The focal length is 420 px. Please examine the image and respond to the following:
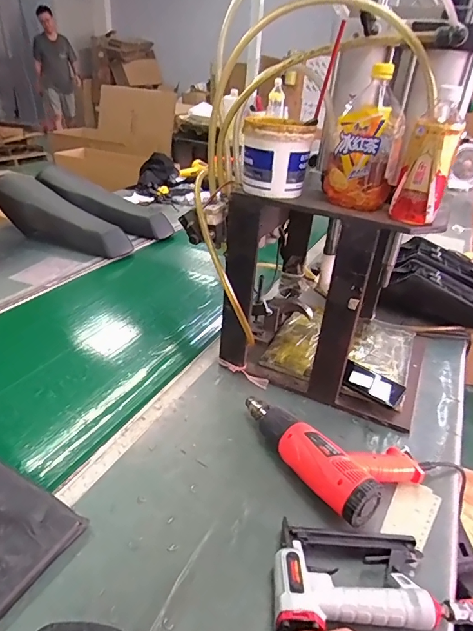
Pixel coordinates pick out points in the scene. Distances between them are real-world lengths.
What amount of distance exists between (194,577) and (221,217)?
55.7 cm

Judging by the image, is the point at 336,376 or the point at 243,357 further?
the point at 243,357

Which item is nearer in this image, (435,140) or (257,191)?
(435,140)

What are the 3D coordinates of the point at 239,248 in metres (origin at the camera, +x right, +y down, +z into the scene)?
(0.005, -0.124, 0.776)

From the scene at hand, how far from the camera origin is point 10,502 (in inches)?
22.74

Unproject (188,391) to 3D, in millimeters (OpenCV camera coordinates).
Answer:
(-95, 149, 833)

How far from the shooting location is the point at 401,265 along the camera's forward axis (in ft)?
4.183

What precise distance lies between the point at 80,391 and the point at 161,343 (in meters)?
0.220

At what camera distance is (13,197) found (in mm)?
1508

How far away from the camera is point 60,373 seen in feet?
2.816

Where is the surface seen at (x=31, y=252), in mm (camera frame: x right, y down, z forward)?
(-694, -213, 1431)

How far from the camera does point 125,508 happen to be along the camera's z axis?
0.607 meters

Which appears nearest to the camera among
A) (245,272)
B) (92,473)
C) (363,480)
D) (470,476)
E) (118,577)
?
(118,577)

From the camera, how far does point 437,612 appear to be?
1.612ft

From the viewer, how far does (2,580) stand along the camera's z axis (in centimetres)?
49.5

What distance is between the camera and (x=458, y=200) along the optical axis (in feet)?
7.911

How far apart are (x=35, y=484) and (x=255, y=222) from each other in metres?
0.534

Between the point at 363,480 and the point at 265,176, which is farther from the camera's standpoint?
the point at 265,176

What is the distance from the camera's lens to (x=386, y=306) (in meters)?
1.184

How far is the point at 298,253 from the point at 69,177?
1111 millimetres

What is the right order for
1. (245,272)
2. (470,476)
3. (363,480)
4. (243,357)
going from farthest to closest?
1. (470,476)
2. (243,357)
3. (245,272)
4. (363,480)

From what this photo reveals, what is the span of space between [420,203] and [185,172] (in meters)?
2.114

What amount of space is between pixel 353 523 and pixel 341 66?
70.2cm
